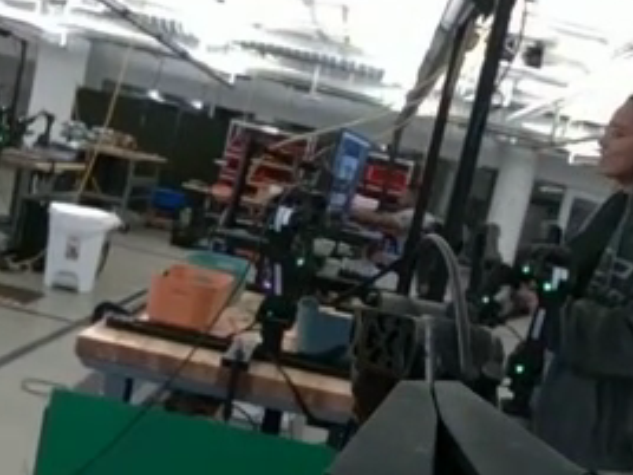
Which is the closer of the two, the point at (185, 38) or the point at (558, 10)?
The closer one is the point at (558, 10).
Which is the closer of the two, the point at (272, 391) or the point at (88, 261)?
The closer one is the point at (272, 391).
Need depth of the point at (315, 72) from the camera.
Somewhere near 5.30 metres.
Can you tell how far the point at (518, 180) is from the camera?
The depth is 4.93 metres.
